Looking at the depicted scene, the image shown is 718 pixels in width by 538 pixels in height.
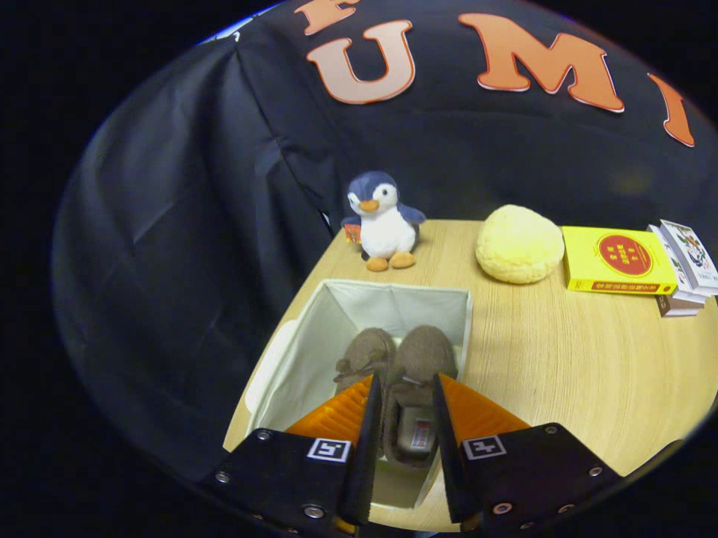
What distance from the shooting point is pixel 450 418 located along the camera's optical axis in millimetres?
80

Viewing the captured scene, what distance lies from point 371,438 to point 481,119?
644mm

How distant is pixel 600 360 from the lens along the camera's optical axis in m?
0.215

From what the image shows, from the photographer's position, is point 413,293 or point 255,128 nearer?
point 413,293

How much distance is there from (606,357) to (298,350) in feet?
1.531

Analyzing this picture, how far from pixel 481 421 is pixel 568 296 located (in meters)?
0.411

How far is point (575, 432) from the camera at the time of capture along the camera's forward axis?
0.160m

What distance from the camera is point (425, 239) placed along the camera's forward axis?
0.565 meters

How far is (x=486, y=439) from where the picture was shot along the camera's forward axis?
56 mm

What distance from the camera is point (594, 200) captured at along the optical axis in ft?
1.238

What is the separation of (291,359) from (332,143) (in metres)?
0.741

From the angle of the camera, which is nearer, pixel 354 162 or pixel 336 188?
pixel 354 162

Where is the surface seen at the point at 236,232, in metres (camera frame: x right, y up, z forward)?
(-0.446, 0.150, 0.801)

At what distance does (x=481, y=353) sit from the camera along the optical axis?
330 mm

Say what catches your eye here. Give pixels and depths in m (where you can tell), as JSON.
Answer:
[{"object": "yellow round cushion", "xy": [518, 245], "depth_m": 0.332}, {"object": "yellow book", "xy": [619, 260]}, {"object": "fabric storage box", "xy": [310, 352], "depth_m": 0.291}, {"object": "plush penguin", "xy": [383, 221], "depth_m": 0.477}]

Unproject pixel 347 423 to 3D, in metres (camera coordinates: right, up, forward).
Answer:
(-0.009, -0.075, 0.086)

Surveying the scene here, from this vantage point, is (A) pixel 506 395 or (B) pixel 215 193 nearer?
(A) pixel 506 395

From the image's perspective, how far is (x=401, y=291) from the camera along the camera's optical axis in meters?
0.270
